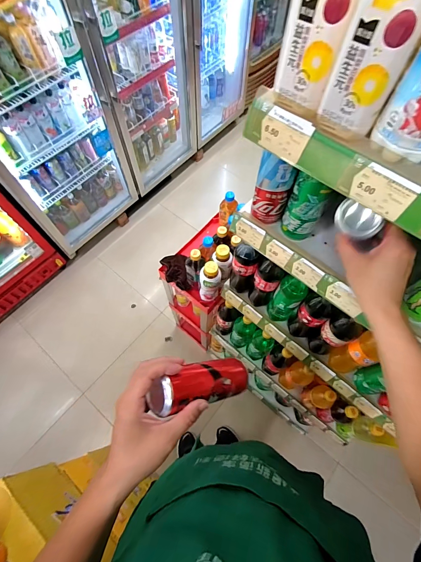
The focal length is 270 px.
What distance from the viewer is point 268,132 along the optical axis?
324 millimetres

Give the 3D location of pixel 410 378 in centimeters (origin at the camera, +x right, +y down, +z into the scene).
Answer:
(23.7, 11.5, 32.5)

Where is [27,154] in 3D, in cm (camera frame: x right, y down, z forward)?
(-85.5, -58.8, 127.9)

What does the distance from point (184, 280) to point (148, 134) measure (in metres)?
1.438

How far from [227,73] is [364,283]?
2.530 m

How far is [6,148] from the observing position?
1206mm

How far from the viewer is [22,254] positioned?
154.9 centimetres

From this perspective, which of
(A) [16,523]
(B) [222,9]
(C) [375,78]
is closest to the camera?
(C) [375,78]

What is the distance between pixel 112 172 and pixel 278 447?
1.916 m

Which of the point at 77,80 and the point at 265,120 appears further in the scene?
the point at 77,80

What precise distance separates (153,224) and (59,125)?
818mm

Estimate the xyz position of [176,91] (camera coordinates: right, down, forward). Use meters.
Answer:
(-0.228, -1.284, 1.854)

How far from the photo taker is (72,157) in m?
1.510

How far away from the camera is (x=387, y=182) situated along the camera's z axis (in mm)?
275

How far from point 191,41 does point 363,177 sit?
1.812 metres

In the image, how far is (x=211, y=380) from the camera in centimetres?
36.4

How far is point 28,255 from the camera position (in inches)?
61.81

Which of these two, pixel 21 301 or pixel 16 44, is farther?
pixel 21 301

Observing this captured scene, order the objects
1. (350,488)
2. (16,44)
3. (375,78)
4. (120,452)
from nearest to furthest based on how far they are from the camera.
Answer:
(375,78) → (120,452) → (16,44) → (350,488)

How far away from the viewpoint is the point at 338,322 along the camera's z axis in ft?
1.843

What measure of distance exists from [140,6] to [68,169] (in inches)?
34.48

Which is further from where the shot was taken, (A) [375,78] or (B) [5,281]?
(B) [5,281]

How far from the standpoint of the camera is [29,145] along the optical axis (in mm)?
1258
